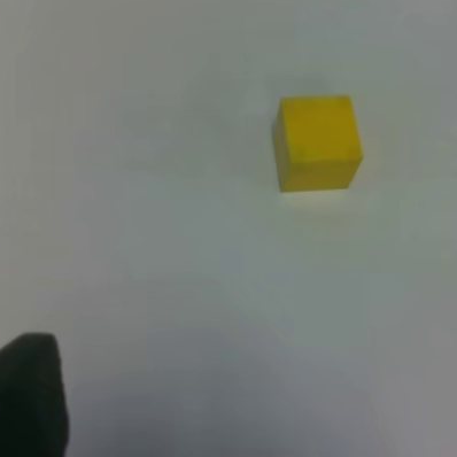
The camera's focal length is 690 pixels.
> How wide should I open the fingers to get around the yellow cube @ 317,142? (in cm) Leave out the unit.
4.7
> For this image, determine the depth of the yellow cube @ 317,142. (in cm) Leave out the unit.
35.6
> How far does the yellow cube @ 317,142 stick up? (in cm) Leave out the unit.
3.8
